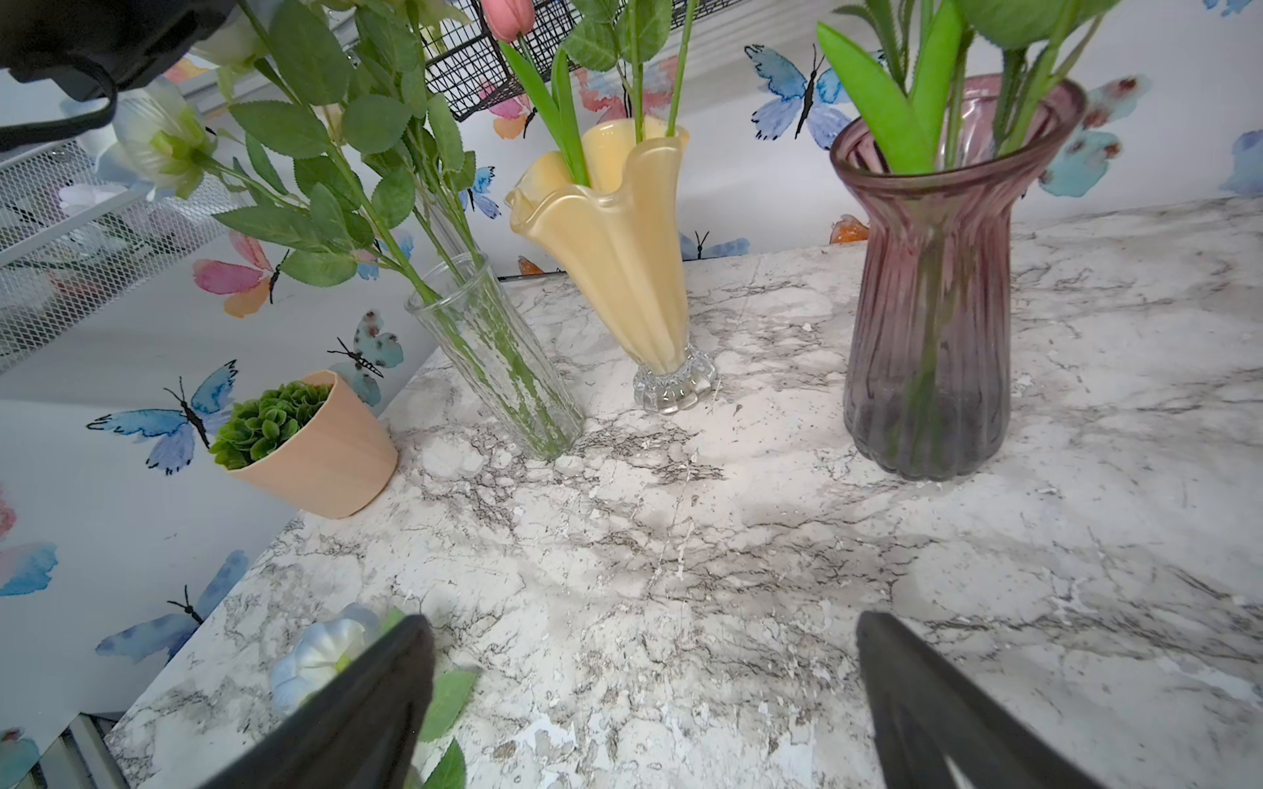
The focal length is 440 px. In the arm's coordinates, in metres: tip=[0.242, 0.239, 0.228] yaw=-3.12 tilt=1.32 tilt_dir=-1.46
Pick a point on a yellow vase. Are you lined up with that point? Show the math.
Yellow vase: pixel (607, 231)
Going straight down, the gripper lands: below the image
Gap right in the image ≈ -0.028 m
Gap up in the image ≈ 0.259 m
Image right, in the arm's axes = (cos(yaw), sin(yaw)) = (cos(-3.12), sin(-3.12)) = (-1.000, -0.022)
Image up, in the arm's axes = (-sin(yaw), cos(yaw)) = (0.022, -1.000)
Move = gap right × image right + gap up × image up = -0.028 × (-1.000, -0.022) + 0.259 × (0.022, -1.000) = (0.034, -0.258) m
New position = tip + move = (0.242, 0.239) + (0.034, -0.258) = (0.276, -0.019) m
Length of the move = √(0.034² + (-0.258)²) = 0.260 m
Lined up (within 0.02 m)? 0.260 ≥ 0.02, so no
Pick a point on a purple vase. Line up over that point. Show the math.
Purple vase: pixel (927, 373)
Going straight down, the gripper lands: below the image
Gap right in the image ≈ 0.139 m
Gap up in the image ≈ 0.167 m
Image right, in the arm's axes = (cos(yaw), sin(yaw)) = (cos(-3.12), sin(-3.12)) = (-1.000, -0.022)
Image up, in the arm's axes = (-sin(yaw), cos(yaw)) = (0.022, -1.000)
Move = gap right × image right + gap up × image up = 0.139 × (-1.000, -0.022) + 0.167 × (0.022, -1.000) = (-0.135, -0.170) m
New position = tip + move = (0.242, 0.239) + (-0.135, -0.170) = (0.107, 0.069) m
Length of the move = √((-0.135)² + (-0.170)²) = 0.217 m
Already lined up (within 0.02 m)? 0.217 ≥ 0.02, so no
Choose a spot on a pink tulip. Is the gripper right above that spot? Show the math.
Pink tulip: pixel (506, 31)
Going straight down, the gripper lands: below the image
Gap right in the image ≈ -0.069 m
Gap up in the image ≈ 0.382 m
Image right, in the arm's axes = (cos(yaw), sin(yaw)) = (cos(-3.12), sin(-3.12)) = (-1.000, -0.022)
Image up, in the arm's axes = (-sin(yaw), cos(yaw)) = (0.022, -1.000)
Move = gap right × image right + gap up × image up = -0.069 × (-1.000, -0.022) + 0.382 × (0.022, -1.000) = (0.077, -0.380) m
New position = tip + move = (0.242, 0.239) + (0.077, -0.380) = (0.319, -0.141) m
Length of the move = √(0.077² + (-0.380)²) = 0.388 m
Lined up (within 0.02 m)? 0.388 ≥ 0.02, so no
